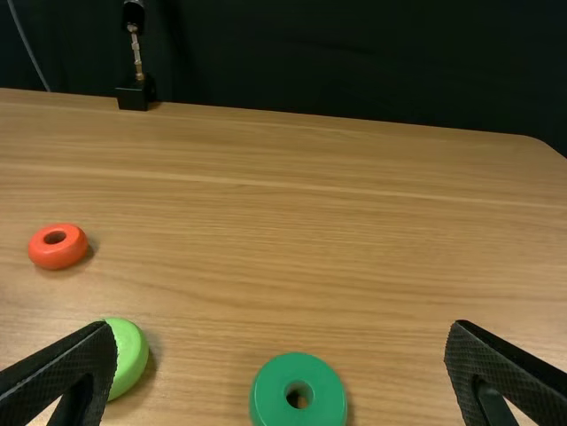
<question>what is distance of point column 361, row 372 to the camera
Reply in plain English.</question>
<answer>Point column 361, row 372 appears at a camera distance of 9 inches.</answer>
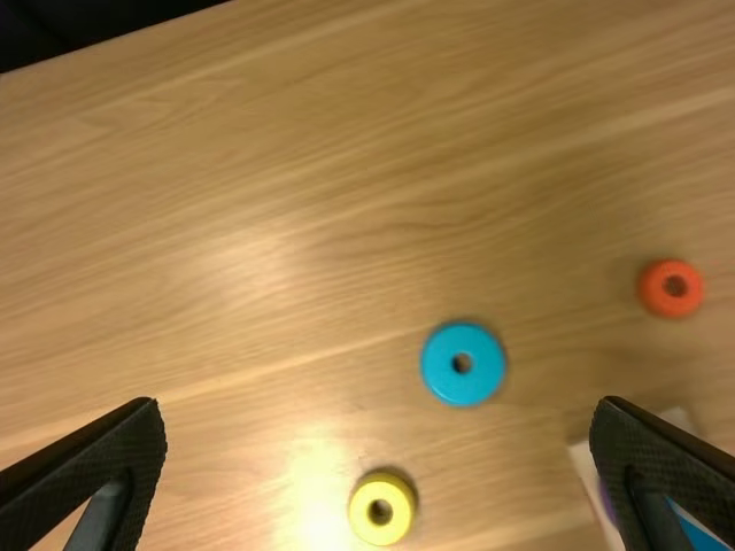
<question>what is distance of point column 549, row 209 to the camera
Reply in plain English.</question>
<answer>Point column 549, row 209 appears at a camera distance of 14 inches.</answer>
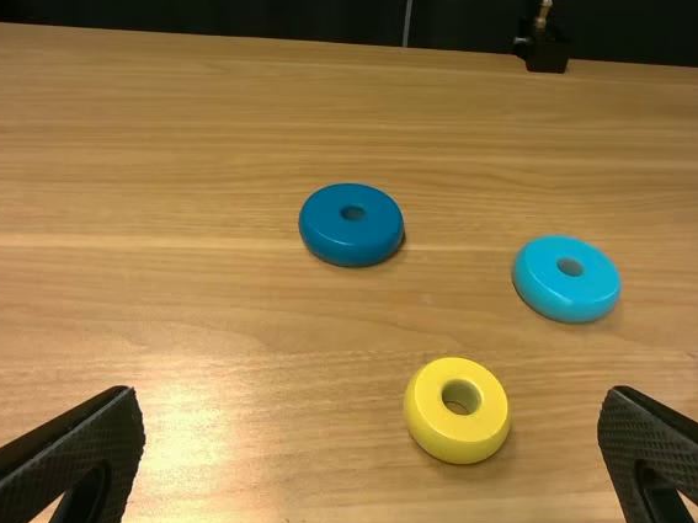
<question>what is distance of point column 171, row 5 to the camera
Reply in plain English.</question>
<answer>Point column 171, row 5 appears at a camera distance of 22 inches.</answer>
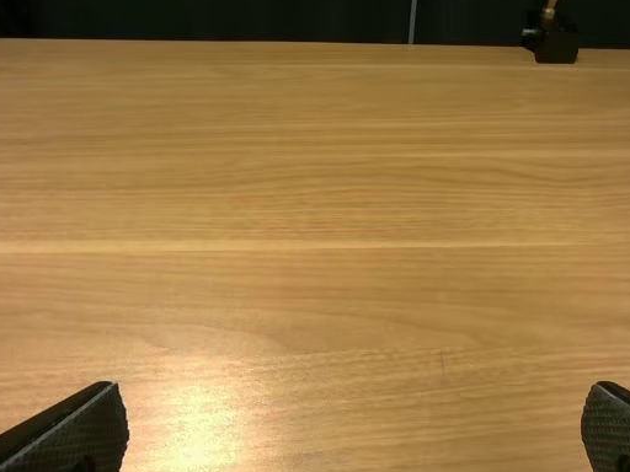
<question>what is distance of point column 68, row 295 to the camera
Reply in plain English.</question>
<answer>Point column 68, row 295 appears at a camera distance of 11 inches.</answer>
